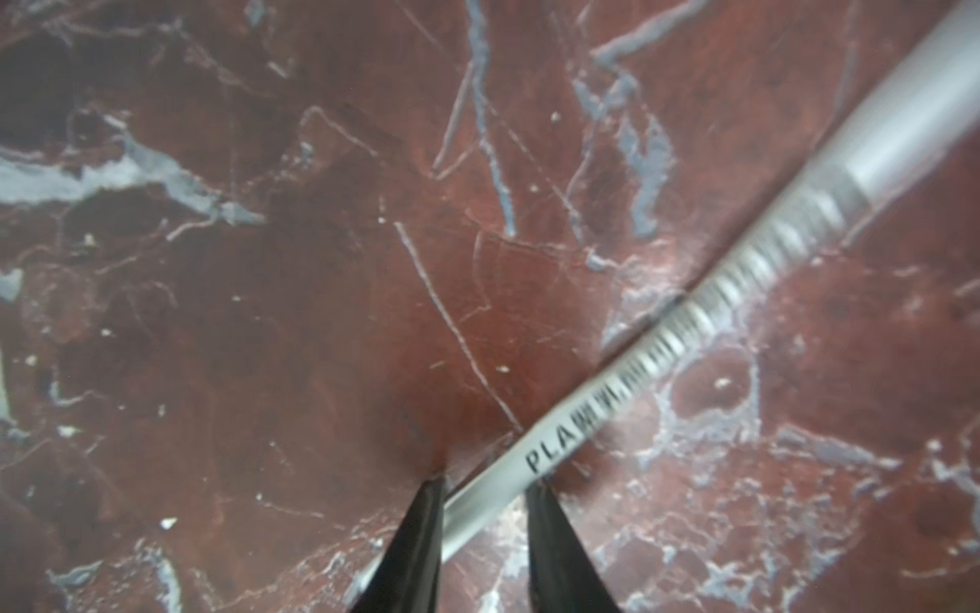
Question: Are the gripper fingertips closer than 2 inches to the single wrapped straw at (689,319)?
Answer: No.

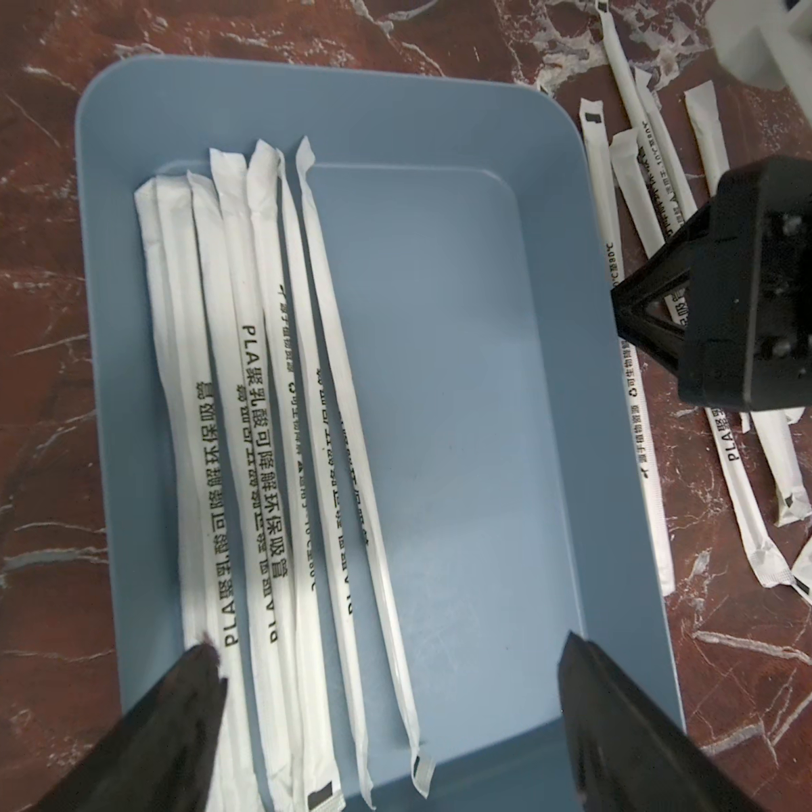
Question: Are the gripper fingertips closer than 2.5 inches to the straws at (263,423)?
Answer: No.

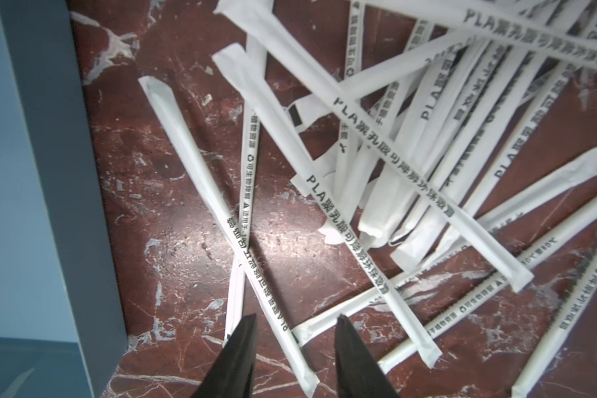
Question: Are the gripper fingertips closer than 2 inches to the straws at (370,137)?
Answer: No.

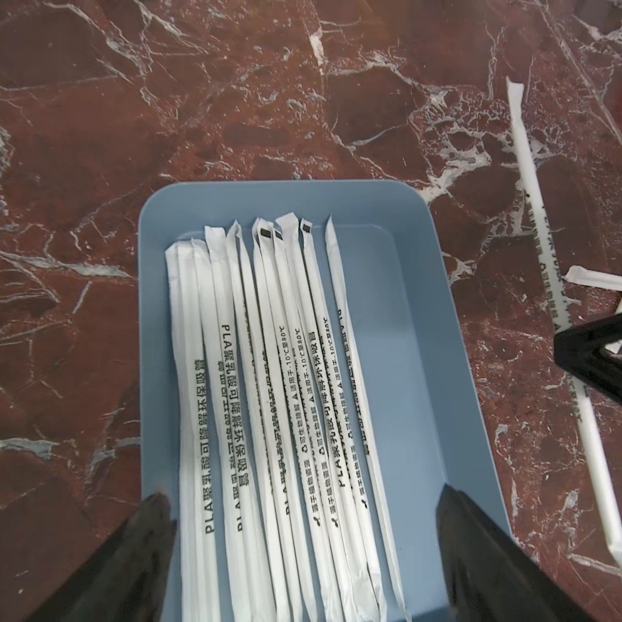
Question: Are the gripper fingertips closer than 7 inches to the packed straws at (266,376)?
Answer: Yes.

